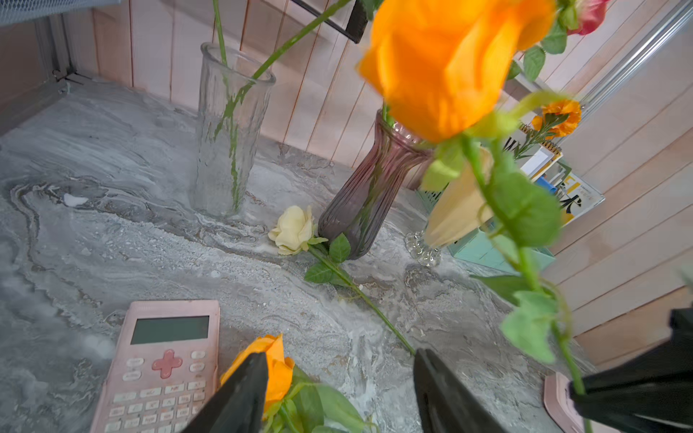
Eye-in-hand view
Prompt: Tell me how far into the scene the point at column 239, row 242 sits, measured from the camera.
Response: 0.343 m.

Prompt: What is the depth value of the point at column 126, row 294?
Response: 0.243 m.

Prompt: From the camera's point of view, is the point at column 216, row 82 more than 0.5 m away? Reply YES or NO.
Response: NO.

Prompt: The point at column 140, row 394 — depth?
Response: 0.189 m.

Prompt: which one is more distant the point at column 226, row 226 or the point at column 441, row 371
Response: The point at column 226, row 226.

Prompt: Between the point at column 441, row 371 and the point at column 295, row 29, what's the distance?
Response: 0.607 m.

Prompt: The point at column 295, row 29 — depth?
Response: 0.501 m.

